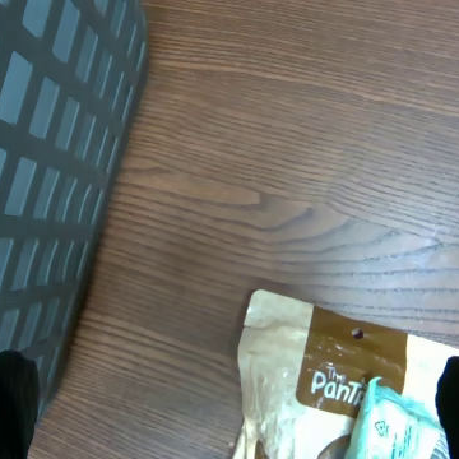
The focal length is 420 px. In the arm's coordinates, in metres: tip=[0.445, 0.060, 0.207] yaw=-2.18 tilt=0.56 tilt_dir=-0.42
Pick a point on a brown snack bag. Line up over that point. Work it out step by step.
Brown snack bag: pixel (314, 352)
Going straight down, the gripper lands at: (262, 305)
Error right in the image ≈ 0.034 m
Error up in the image ≈ -0.028 m
Image right, in the arm's axes = (cos(yaw), sin(yaw)) = (cos(-2.18), sin(-2.18)) = (-0.572, -0.820)
Image up, in the arm's axes = (-sin(yaw), cos(yaw)) = (0.820, -0.572)
Move = error right · image right + error up · image up = 0.034 · (-0.572, -0.820) + (-0.028) · (0.820, -0.572) = (-0.042, -0.012) m
Target = tip + move = (0.445, 0.060) + (-0.042, -0.012) = (0.403, 0.048) m
Distance to move = √((-0.042)² + (-0.012)²) = 0.044 m
Already lined up (within 0.02 m)? 0.044 ≥ 0.02, so no
